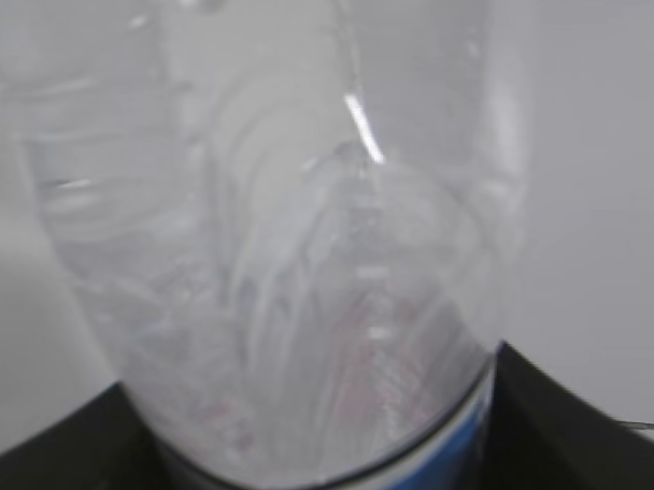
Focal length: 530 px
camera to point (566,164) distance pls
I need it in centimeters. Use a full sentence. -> The camera is separated from point (566,164) by 31.4 centimeters.
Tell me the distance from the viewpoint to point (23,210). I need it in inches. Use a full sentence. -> Point (23,210) sits 8.1 inches from the camera.
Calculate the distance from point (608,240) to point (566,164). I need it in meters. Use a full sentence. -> A straight line from point (608,240) to point (566,164) would be 0.050 meters long.
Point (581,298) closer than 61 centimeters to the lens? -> yes
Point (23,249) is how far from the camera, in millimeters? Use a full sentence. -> Point (23,249) has a depth from the camera of 205 millimeters.
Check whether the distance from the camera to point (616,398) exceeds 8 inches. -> yes
